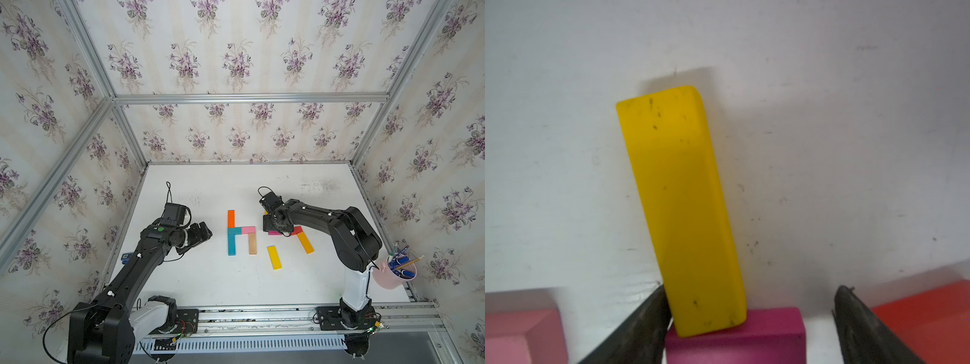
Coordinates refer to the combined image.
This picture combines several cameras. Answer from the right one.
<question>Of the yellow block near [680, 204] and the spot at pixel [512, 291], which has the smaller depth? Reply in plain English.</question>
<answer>Depth-wise, of the yellow block near [680, 204] and the spot at pixel [512, 291], the nearer is the yellow block near [680, 204].</answer>
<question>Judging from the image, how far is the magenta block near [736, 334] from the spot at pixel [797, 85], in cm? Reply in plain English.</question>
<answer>The direct distance between the magenta block near [736, 334] and the spot at pixel [797, 85] works out to 10.4 cm.</answer>
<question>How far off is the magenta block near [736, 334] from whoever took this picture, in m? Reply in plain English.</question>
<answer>From where the picture was taken, the magenta block near [736, 334] is about 0.088 m away.</answer>
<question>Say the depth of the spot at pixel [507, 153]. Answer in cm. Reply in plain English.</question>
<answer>Along the camera's viewing axis, the spot at pixel [507, 153] is 9.8 cm out.</answer>
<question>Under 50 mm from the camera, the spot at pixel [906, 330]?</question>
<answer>No.</answer>
